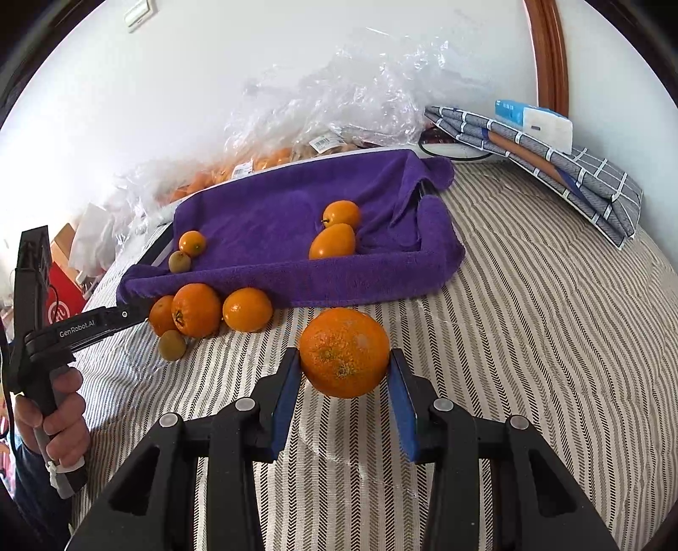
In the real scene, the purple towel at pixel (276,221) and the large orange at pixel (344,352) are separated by 216 millimetres, point to point.
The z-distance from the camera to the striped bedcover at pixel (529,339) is 130 millimetres.
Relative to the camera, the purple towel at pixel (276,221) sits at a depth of 280 millimetres.
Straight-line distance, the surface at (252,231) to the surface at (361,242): 138 millimetres.
